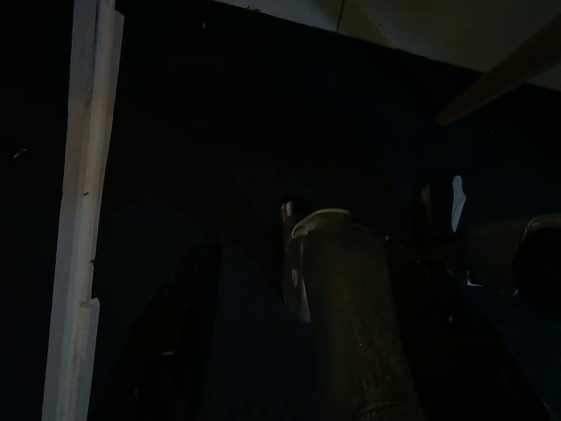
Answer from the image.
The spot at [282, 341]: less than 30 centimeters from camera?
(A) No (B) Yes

A

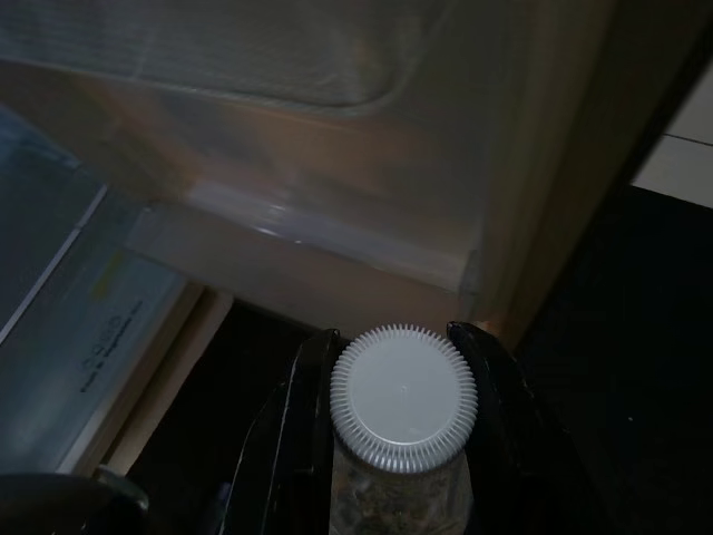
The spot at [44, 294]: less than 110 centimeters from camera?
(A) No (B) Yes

B

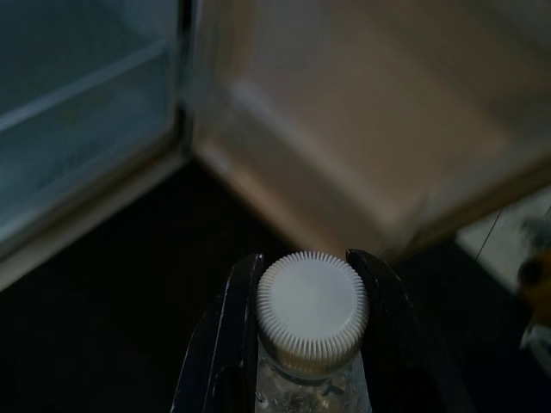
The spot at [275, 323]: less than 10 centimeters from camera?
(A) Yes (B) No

A

